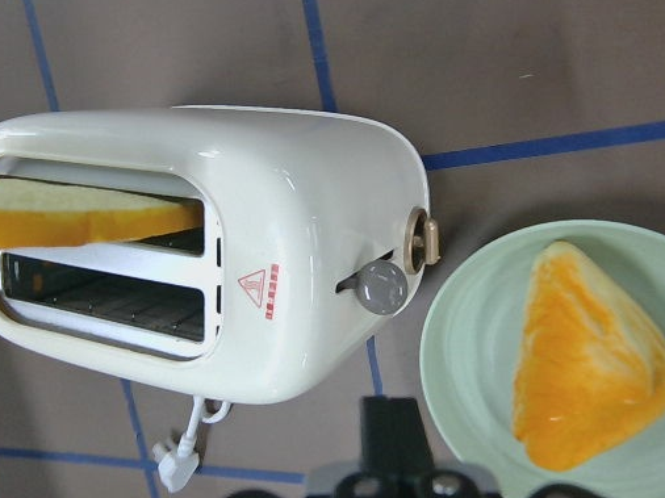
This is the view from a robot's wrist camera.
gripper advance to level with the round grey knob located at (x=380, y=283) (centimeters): 10
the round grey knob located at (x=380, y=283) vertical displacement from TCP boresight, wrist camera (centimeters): up: 2
